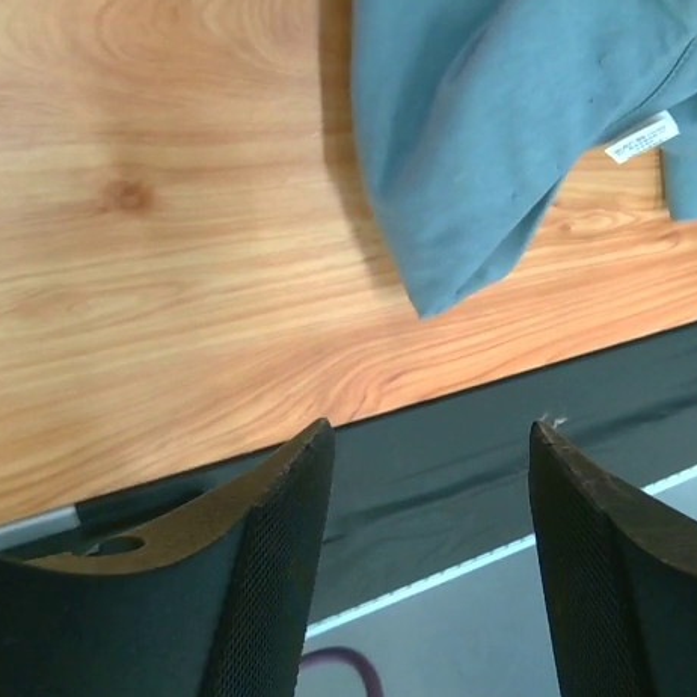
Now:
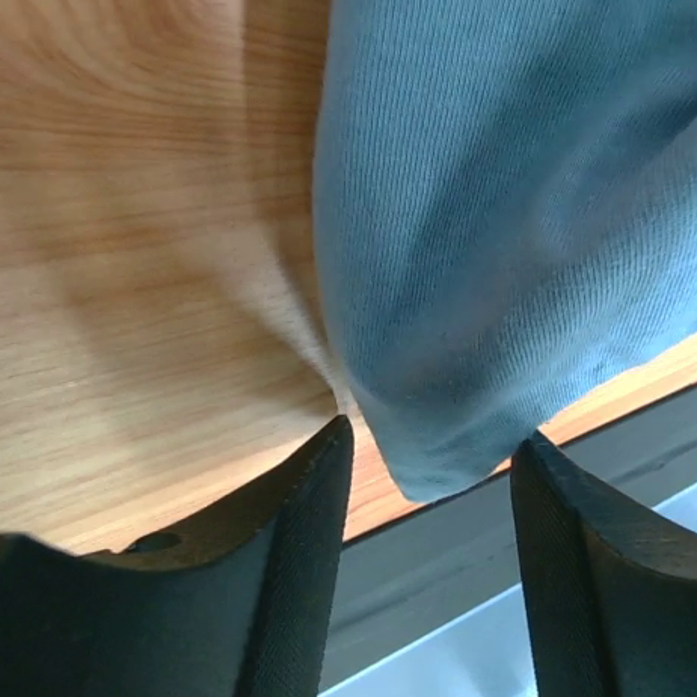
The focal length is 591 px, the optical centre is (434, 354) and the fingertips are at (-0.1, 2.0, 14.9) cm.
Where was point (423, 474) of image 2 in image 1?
[427, 277]
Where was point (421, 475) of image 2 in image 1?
[426, 280]
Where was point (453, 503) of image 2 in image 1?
[481, 393]
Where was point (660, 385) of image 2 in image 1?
[630, 323]
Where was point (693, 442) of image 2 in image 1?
[690, 398]
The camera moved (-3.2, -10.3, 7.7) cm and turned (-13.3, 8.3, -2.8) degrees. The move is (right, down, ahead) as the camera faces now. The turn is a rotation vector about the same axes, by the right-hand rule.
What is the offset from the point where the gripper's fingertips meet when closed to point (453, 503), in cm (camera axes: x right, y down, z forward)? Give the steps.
In image 1: (481, 393)
Lens distortion: small
Without the rotation = (481, 393) rotated by (13.3, -8.3, 2.8) degrees = (396, 255)
Parallax in y = 255 − 503 = -248 px
Pixels from centre = 255 − 354 = -99 px
Depth = (focal length × move down − pixels from centre × move ahead) / parallax = (591 × (-10.3) − (-99) × 7.7) / (-248) = (-6087.3 − (-762.3)) / (-248) = -5325 / (-248) = 21.5 cm
Right of the camera = (x − centre x) × depth / focal length = (453 − 434) × 21.5 / 591 = 0.7 cm
Down from the camera = (y − centre y) × depth / focal length = (503 − 354) × 21.5 / 591 = 5.4 cm
Offset = (right, down, depth) − fingertips = (0.7, 5.4, 21.5) − (-0.1, 2.0, 14.9) = (0.8, 3.4, 6.6) cm
Would closing now pinch that exact spot? no
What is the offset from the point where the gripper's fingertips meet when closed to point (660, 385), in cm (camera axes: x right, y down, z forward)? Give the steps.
In image 1: (630, 323)
Lens distortion: small
Without the rotation = (630, 323) rotated by (13.3, -8.3, 2.8) degrees = (549, 193)
Parallax in y = 193 − 385 = -192 px
Pixels from centre = 193 − 354 = -161 px
Depth = (focal length × move down − pixels from centre × move ahead) / parallax = (591 × (-10.3) − (-161) × 7.7) / (-192) = (-6087.3 − (-1239.7)) / (-192) = -4847.6 / (-192) = 25.2 cm
Right of the camera = (x − centre x) × depth / focal length = (660 − 434) × 25.2 / 591 = 9.6 cm
Down from the camera = (y − centre y) × depth / focal length = (385 − 354) × 25.2 / 591 = 1.3 cm
Offset = (right, down, depth) − fingertips = (9.6, 1.3, 25.2) − (-0.1, 2.0, 14.9) = (9.7, -0.7, 10.3) cm
Would closing now pinch that exact spot? no
